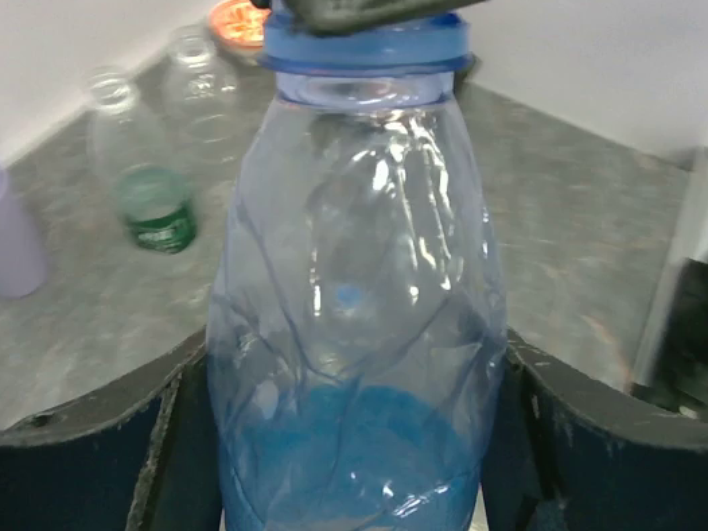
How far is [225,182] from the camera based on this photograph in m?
0.614

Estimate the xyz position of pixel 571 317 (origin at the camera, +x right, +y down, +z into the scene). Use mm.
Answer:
(221, 53, 533)

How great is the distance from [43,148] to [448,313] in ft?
2.253

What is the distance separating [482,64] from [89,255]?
579 millimetres

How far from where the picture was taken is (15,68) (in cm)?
60.2

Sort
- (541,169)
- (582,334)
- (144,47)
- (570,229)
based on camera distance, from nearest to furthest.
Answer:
(582,334) → (570,229) → (541,169) → (144,47)

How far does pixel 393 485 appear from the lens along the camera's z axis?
0.293 ft

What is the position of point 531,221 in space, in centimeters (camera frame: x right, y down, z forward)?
(20.3, -5.0, 59.9)

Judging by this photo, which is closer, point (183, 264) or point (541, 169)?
point (183, 264)

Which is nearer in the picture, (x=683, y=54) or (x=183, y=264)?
(x=183, y=264)

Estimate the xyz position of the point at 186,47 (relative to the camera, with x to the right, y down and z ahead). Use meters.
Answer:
(-0.138, -0.179, 0.429)

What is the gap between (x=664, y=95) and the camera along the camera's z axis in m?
0.657

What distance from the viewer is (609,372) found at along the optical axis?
50.0 centimetres

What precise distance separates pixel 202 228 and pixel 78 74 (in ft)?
0.984

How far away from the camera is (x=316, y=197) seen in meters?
0.086

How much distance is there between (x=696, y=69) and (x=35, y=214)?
0.786 m

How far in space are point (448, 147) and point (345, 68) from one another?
0.022m

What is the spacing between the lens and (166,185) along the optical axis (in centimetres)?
44.6

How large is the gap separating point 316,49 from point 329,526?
3.17 inches

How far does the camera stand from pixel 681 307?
0.500m

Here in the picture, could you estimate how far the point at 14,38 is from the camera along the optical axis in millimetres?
586

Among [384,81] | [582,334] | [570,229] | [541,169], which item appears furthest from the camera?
[541,169]
